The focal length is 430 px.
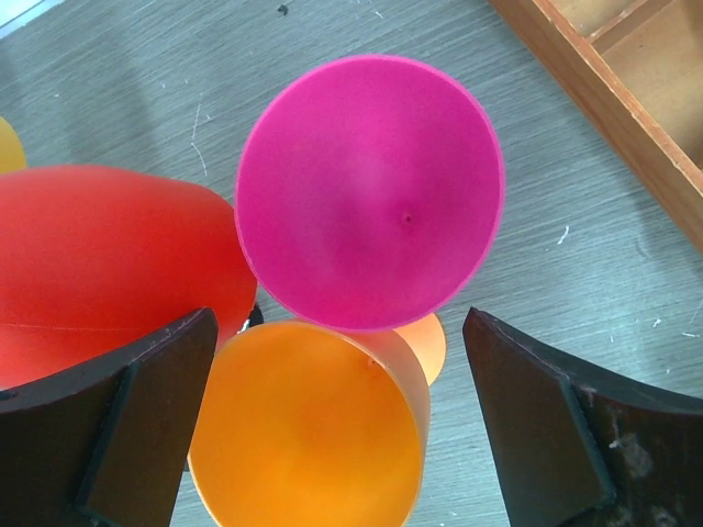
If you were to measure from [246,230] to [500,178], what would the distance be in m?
0.078

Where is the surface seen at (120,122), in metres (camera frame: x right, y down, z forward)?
(-0.184, -0.119, 0.349)

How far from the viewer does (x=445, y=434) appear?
0.287m

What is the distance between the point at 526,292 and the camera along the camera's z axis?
27.0 centimetres

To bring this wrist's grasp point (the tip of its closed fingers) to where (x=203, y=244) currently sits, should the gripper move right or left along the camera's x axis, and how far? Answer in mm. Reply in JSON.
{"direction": "left", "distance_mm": 46}

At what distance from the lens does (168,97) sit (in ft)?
1.101

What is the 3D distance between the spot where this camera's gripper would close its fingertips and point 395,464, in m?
0.064

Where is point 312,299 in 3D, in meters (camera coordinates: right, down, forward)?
(-0.011, 0.010, 0.147)

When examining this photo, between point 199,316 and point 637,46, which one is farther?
point 637,46

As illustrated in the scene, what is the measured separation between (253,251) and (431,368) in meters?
0.185

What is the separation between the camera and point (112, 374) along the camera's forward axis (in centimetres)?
8.6

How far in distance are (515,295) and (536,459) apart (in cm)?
19.0

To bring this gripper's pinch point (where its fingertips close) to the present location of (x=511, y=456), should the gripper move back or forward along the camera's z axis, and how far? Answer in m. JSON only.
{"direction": "back", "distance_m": 0.040}

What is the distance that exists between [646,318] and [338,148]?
216 millimetres

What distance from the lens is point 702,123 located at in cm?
23.7

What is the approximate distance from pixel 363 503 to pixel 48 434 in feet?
0.416

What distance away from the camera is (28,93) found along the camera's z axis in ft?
1.230

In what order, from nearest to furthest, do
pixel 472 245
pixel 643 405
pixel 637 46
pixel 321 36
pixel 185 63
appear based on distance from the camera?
pixel 643 405
pixel 472 245
pixel 637 46
pixel 321 36
pixel 185 63

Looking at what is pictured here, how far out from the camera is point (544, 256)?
26.6 cm

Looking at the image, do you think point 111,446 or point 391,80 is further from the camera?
point 391,80

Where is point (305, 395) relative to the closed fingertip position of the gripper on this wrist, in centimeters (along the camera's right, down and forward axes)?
(-1.5, 3.7, 3.6)

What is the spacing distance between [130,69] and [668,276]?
408mm

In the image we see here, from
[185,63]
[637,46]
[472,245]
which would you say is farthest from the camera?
[185,63]

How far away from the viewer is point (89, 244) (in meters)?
0.113

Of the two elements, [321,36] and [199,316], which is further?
[321,36]

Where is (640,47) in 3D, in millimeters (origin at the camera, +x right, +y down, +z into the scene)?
(168, -126, 243)

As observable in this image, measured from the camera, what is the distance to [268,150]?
5.61 inches
